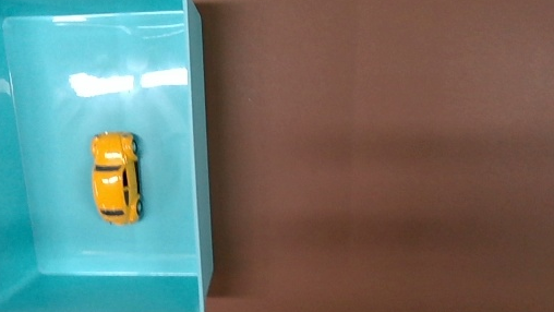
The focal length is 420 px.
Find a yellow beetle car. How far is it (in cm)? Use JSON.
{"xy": [115, 150], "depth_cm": 46.2}
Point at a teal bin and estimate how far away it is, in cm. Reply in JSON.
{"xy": [46, 62], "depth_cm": 46.7}
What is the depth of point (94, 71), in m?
0.467
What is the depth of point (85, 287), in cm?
48.9
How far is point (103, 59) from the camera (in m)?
0.463
